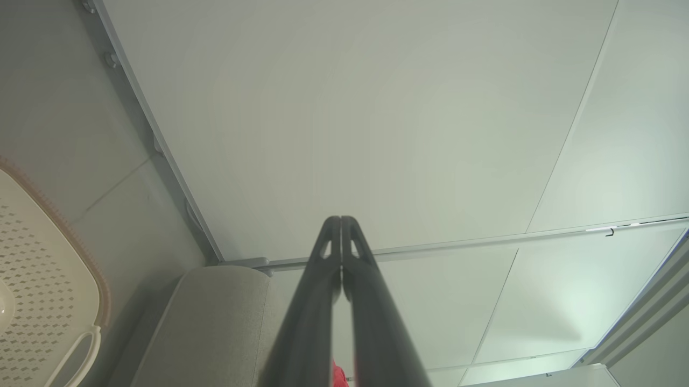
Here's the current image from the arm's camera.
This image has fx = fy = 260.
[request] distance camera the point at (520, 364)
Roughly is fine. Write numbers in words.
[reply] One hundred forty-nine centimetres
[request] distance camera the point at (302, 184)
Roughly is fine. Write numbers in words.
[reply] Eighty-one centimetres
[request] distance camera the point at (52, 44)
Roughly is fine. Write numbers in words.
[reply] Forty-eight centimetres
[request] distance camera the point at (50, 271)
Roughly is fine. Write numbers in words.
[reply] Thirty-six centimetres
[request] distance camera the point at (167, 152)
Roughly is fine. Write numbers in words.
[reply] Seventy-three centimetres
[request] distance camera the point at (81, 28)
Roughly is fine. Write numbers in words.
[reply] Fifty-five centimetres
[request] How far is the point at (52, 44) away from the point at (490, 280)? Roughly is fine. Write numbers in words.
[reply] One hundred forty-nine centimetres
